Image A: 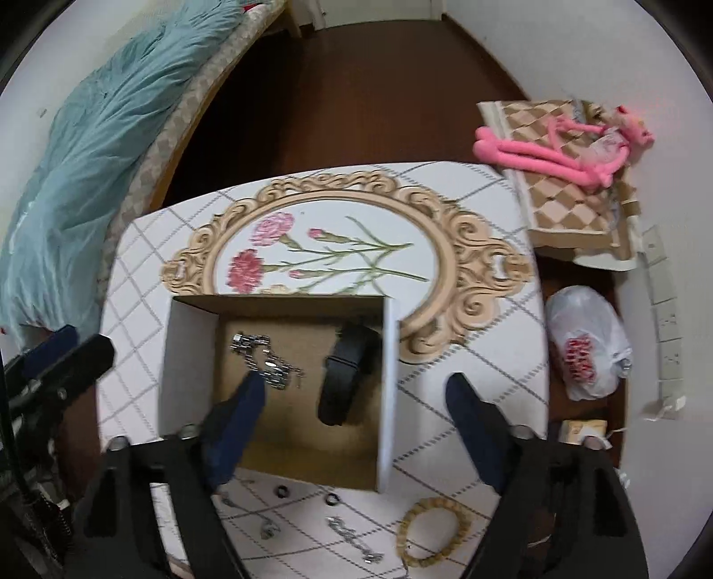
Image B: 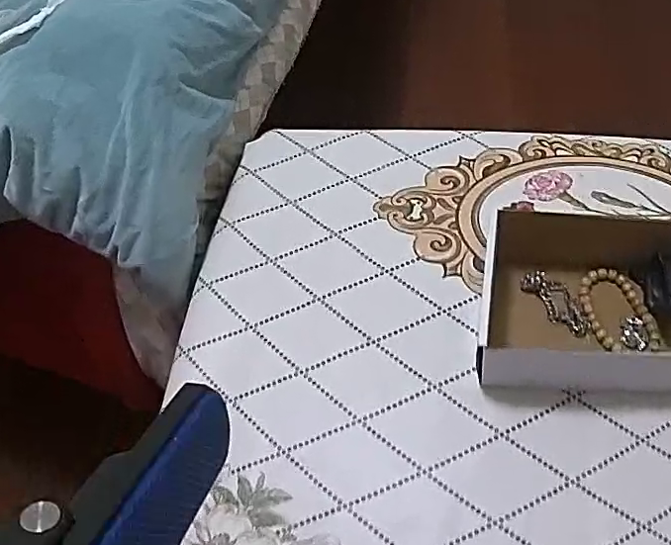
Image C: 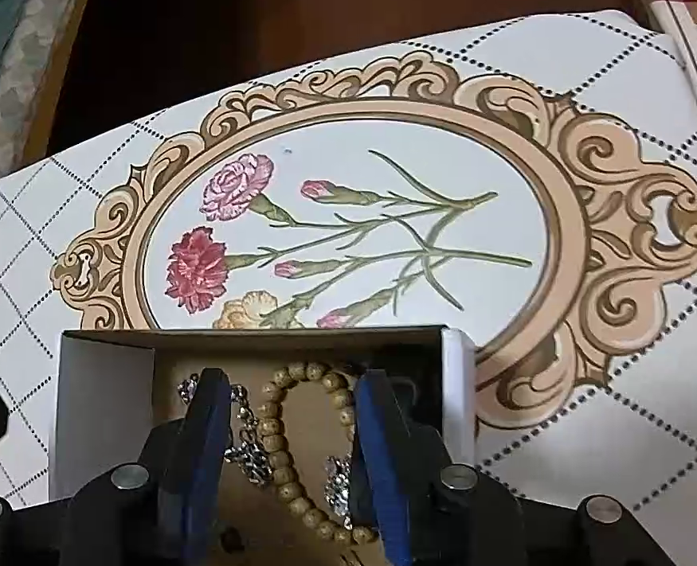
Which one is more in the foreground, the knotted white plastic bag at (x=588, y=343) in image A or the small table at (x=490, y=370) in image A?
Going with the small table.
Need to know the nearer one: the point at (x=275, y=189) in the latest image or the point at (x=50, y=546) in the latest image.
The closer one is the point at (x=50, y=546) in the latest image.
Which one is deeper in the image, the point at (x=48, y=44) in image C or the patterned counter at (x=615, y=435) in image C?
Farther: the point at (x=48, y=44) in image C
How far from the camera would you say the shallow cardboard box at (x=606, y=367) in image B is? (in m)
Roughly 0.384 m.
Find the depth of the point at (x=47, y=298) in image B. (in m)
I'd estimate 0.636 m.
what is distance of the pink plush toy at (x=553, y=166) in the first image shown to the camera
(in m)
Depth: 0.448 m.
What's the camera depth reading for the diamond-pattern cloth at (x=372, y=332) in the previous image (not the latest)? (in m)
The depth is 0.492 m.
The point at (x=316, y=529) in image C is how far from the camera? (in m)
That's 0.211 m.
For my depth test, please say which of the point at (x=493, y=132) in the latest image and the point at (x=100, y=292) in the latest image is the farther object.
Looks like the point at (x=100, y=292) in the latest image.
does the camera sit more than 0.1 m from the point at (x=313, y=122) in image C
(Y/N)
Y
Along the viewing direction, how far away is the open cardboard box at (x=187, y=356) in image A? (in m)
It's roughly 0.204 m from the lens.
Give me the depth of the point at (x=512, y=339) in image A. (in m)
Roughly 0.205 m from the viewpoint.
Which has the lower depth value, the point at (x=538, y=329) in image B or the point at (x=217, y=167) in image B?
Closer: the point at (x=538, y=329) in image B
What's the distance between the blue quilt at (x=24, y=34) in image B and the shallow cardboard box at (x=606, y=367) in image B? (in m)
It comes to 0.601 m.
